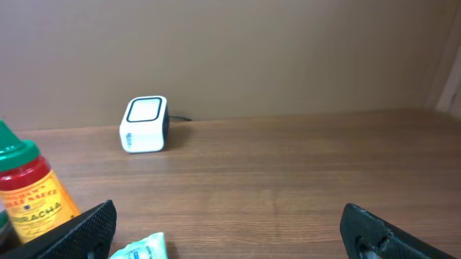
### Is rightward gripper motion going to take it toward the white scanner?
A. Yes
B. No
B

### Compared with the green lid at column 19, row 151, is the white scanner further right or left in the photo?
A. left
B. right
B

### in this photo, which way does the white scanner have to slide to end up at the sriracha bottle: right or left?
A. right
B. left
B

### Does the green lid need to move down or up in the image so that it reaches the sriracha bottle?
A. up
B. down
B

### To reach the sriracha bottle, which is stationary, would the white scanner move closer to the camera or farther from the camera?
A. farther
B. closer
B

